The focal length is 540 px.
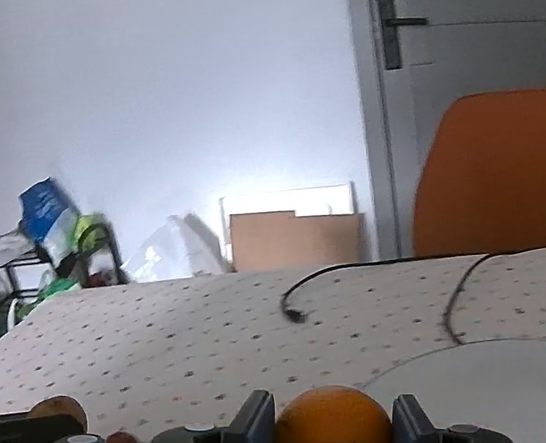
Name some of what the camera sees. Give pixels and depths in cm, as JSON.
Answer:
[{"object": "white plate", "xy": [539, 398], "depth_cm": 29.3}]

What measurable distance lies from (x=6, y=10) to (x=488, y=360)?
2.22m

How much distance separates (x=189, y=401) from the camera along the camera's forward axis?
39.7 centimetres

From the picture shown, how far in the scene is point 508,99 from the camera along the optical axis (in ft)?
2.35

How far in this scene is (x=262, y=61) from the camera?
174.8 centimetres

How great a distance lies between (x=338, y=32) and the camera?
1661 millimetres

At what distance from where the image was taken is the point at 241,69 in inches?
69.79

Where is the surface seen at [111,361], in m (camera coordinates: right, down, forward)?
(-0.154, 0.128, 0.481)

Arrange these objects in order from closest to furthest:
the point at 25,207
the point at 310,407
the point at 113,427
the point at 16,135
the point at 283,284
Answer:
1. the point at 310,407
2. the point at 113,427
3. the point at 283,284
4. the point at 25,207
5. the point at 16,135

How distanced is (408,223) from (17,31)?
169.3cm

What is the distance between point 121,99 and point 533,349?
6.003 ft

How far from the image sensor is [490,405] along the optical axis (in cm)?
30.1

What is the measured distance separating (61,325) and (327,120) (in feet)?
4.33

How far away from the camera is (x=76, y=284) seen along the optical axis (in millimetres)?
1789

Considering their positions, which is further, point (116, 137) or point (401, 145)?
point (116, 137)

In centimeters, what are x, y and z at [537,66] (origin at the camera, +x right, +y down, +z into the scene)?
(81.6, -50.9, 151.5)

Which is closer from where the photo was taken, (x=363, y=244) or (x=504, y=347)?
(x=504, y=347)

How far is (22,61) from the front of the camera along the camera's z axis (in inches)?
76.84
